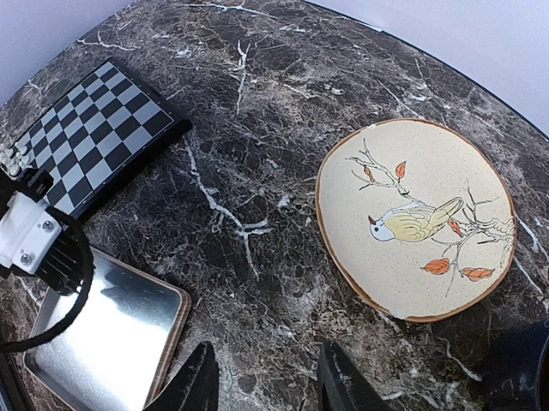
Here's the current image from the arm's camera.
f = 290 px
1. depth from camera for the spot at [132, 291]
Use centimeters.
I'd estimate 26.0 centimeters.
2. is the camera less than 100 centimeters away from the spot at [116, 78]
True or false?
true
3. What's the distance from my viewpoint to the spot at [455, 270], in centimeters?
It's 21.9 centimeters away.
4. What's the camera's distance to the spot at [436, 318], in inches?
About 7.6 inches from the camera.
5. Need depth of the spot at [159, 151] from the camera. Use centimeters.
32.9 centimeters, roughly.
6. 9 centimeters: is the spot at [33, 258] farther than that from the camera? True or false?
true
